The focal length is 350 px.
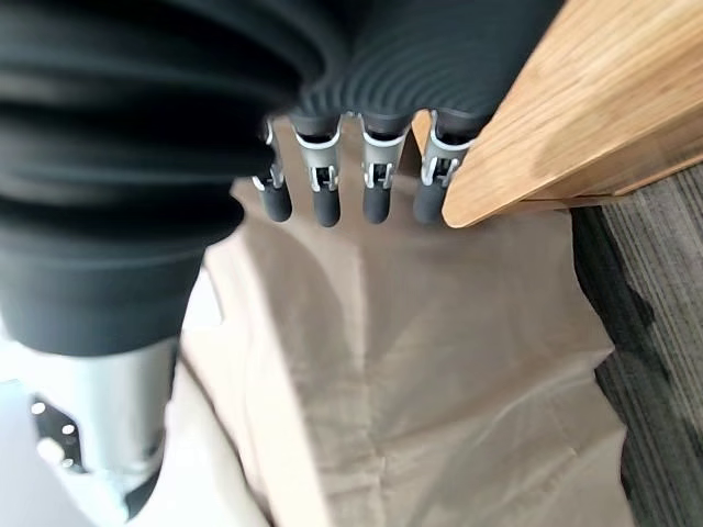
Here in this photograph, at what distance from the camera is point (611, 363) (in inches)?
23.32

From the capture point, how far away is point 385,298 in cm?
32.2

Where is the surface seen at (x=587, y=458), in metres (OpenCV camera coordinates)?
(0.309, 0.218, 0.425)

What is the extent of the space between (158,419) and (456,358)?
312mm

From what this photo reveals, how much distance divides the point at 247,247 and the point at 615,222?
0.602 m

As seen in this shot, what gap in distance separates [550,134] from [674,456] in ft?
2.061

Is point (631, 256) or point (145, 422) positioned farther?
point (631, 256)

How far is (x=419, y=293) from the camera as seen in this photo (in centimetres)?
34.0

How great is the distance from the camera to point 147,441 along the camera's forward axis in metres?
0.088

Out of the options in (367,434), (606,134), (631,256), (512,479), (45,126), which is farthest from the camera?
(631,256)

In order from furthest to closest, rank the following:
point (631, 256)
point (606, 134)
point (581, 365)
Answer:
point (631, 256) > point (581, 365) > point (606, 134)

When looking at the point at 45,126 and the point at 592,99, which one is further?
the point at 592,99

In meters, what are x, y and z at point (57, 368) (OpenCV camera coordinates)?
(-0.052, 0.017, 0.066)

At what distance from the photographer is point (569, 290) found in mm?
486

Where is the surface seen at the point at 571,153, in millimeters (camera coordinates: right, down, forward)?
(165, -88, 242)

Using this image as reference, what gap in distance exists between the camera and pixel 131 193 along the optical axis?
5.3 cm

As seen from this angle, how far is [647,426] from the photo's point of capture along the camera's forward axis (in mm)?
570

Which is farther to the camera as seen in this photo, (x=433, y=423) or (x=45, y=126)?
(x=433, y=423)

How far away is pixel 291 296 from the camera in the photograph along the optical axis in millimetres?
291

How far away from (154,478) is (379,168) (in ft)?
0.445

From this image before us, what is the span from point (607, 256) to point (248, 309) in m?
0.603

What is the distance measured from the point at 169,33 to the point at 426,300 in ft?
1.067

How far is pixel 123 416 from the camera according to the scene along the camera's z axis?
0.074 metres
